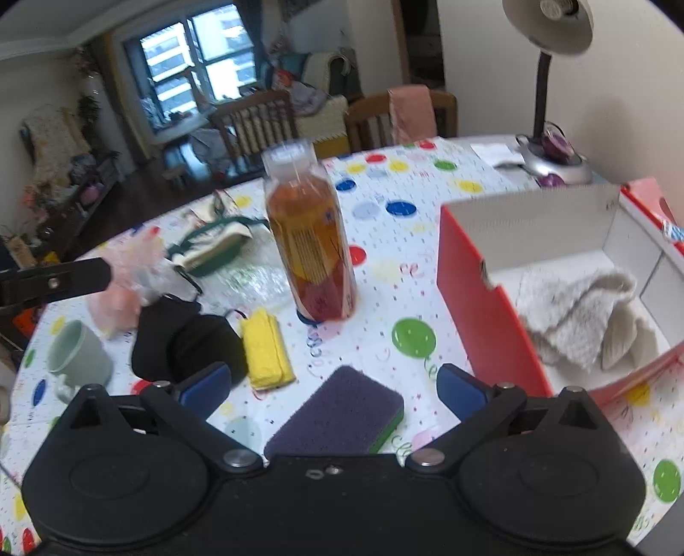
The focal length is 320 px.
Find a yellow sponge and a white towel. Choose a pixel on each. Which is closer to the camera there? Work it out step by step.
Yellow sponge: pixel (265, 350), depth: about 29.5 cm
White towel: pixel (573, 316), depth: about 21.7 cm
Compare the depths: 21.7 < 29.5
Closer: white towel
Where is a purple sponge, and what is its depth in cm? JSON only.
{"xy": [337, 417], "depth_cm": 23.2}
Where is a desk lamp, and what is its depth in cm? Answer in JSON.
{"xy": [541, 89], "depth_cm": 42.0}
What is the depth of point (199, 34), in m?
3.02
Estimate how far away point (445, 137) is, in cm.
103.6
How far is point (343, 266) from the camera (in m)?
0.30
